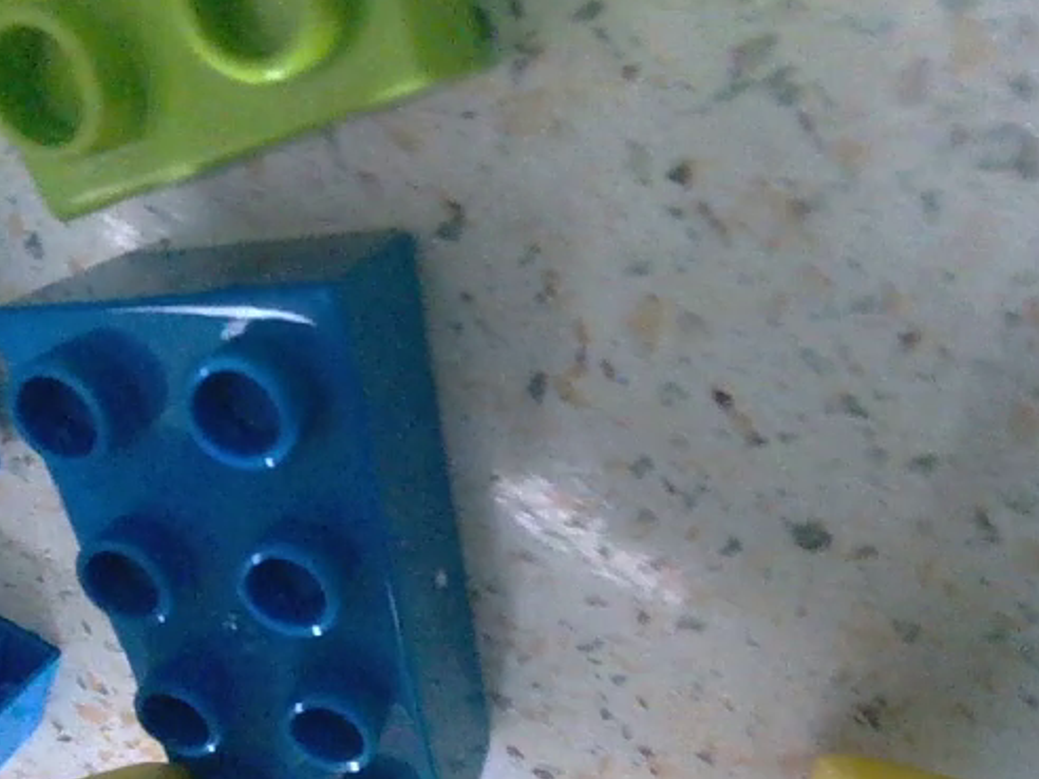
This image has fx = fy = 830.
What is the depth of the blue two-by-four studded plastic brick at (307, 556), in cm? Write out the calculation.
Actual size ≈ 3.6 cm
Edge pixels: (84, 591), (458, 533)
Apparent size = √((458 − 84)² + (591 − 533)²) = 378 px
Distance = focal length × actual size ÷ apparent size = 830 × 3.6 ÷ 378 = 7.9 cm
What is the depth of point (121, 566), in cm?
7.5
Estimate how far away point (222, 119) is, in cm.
5.4
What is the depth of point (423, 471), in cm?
7.8
